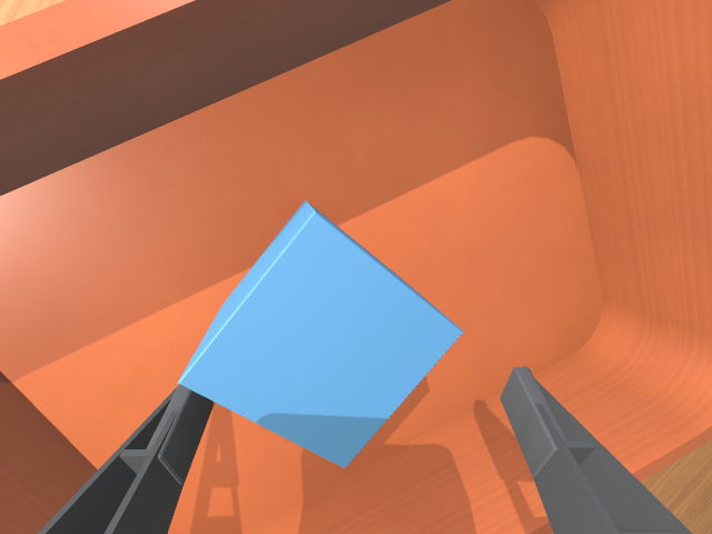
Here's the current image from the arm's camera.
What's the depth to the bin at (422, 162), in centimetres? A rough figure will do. 12 centimetres
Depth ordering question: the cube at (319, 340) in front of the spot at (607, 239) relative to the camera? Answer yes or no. Yes
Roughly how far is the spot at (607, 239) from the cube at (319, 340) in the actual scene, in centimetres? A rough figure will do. 13 centimetres
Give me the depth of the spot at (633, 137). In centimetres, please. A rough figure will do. 11 centimetres
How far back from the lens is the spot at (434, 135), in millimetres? 117 millimetres
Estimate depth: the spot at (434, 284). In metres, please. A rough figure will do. 0.13 metres
